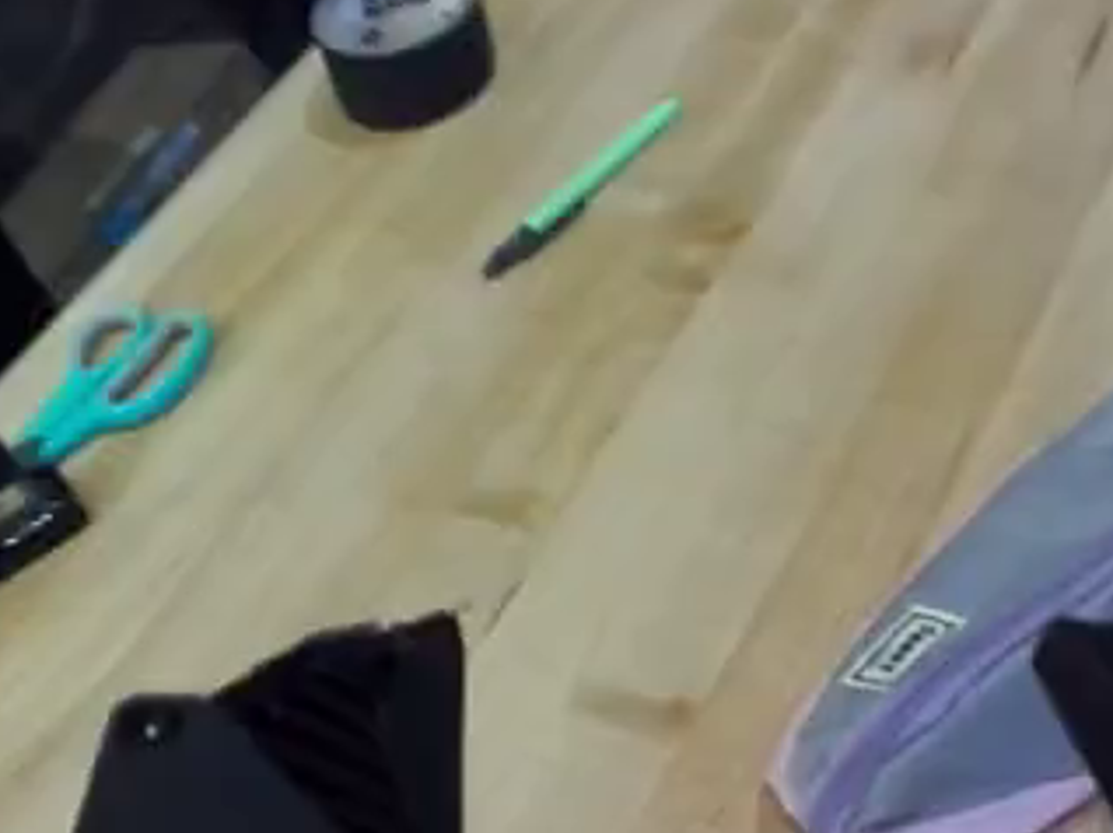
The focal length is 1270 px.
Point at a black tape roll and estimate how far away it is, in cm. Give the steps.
Location: (397, 19)
Edge pixels: (327, 67), (483, 15)
Apparent size = √((483 − 327)² + (67 − 15)²) = 164 px
True size ≈ 8.8 cm
Depth = focal length × true size / apparent size = 1270 × 8.8 / 164 = 68.1 cm
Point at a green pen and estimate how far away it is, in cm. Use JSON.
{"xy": [547, 222], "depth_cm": 62.4}
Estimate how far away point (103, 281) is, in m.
0.69
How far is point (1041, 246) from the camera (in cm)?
55.6
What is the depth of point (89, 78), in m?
2.40
